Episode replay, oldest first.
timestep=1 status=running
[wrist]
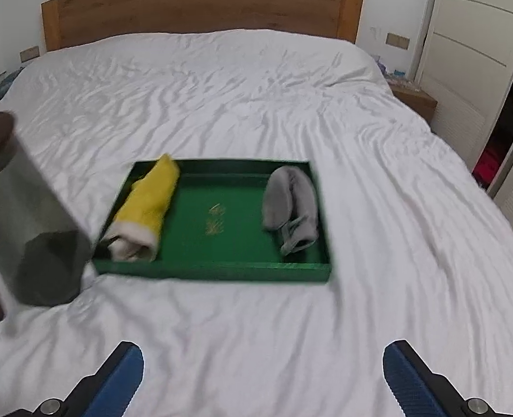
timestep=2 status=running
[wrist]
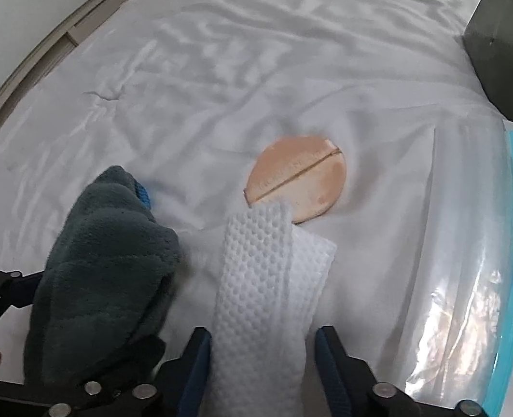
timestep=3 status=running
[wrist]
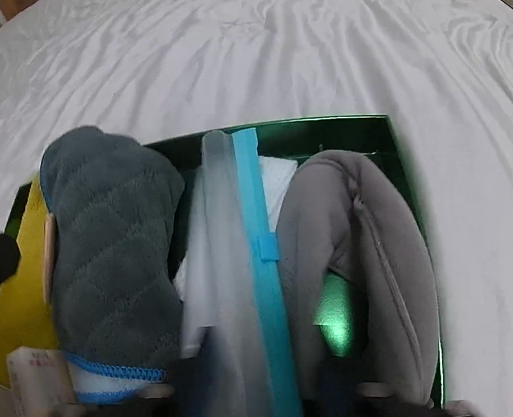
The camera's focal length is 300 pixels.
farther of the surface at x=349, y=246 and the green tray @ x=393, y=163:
green tray @ x=393, y=163
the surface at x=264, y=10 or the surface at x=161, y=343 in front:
surface at x=161, y=343
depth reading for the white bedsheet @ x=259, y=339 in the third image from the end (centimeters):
23.4
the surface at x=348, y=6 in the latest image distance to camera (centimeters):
34.4
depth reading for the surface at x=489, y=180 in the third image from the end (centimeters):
117.6
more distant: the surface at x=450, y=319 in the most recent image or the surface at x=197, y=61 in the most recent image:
surface at x=197, y=61 in the most recent image
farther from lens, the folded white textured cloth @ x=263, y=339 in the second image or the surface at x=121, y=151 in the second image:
surface at x=121, y=151 in the second image
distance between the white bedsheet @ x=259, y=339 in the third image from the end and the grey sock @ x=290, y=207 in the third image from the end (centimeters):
13.6
